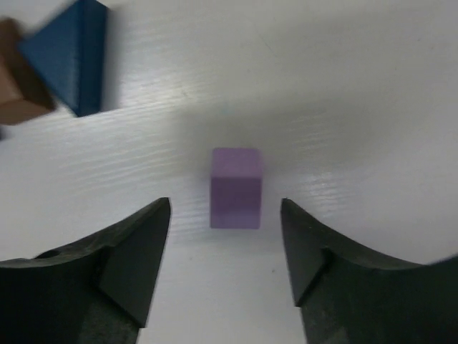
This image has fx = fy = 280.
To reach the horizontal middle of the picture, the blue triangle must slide right.
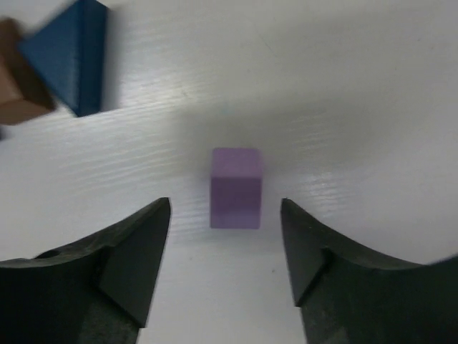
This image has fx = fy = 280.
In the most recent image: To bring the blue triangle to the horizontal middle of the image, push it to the right.
